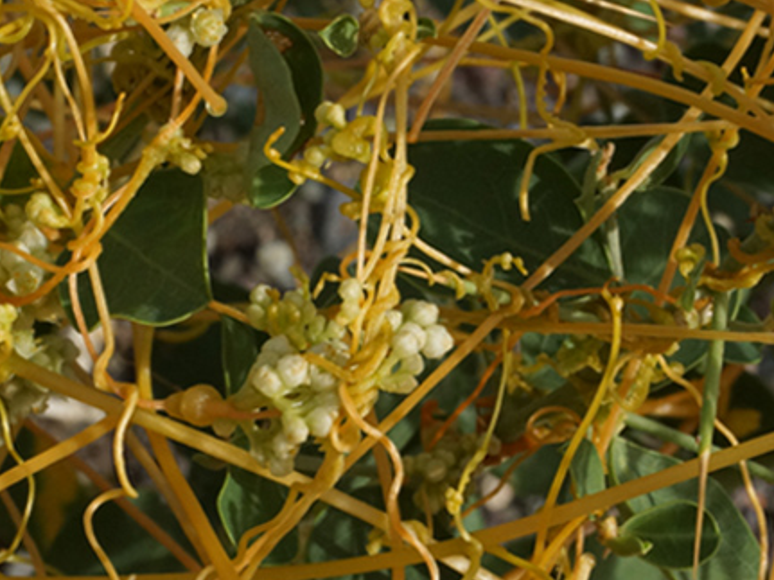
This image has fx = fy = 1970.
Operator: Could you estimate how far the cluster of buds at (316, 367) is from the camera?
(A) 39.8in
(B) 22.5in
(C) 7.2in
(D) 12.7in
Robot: (C) 7.2in
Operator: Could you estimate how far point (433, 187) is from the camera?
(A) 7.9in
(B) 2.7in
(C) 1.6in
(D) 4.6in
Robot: (A) 7.9in
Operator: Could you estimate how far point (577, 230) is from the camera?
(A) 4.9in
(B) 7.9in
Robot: (B) 7.9in
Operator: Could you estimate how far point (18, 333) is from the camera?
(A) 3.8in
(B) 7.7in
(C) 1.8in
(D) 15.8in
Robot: (B) 7.7in
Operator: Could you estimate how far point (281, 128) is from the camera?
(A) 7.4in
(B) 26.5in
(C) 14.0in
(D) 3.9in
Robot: (A) 7.4in
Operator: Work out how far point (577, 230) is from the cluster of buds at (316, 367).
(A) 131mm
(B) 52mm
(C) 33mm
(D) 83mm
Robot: (C) 33mm
